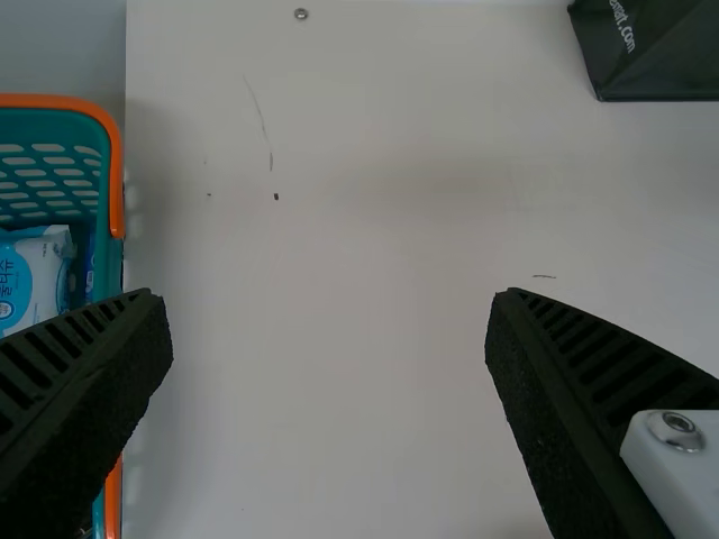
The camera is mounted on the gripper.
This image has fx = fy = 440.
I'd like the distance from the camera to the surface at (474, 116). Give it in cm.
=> 44.7 cm
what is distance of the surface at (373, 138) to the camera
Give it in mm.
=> 423 mm
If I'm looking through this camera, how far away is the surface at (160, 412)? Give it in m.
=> 0.329 m
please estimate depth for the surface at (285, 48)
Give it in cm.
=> 43.8 cm
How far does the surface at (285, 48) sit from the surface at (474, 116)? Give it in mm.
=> 203 mm
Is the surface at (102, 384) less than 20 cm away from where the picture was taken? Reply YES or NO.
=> YES
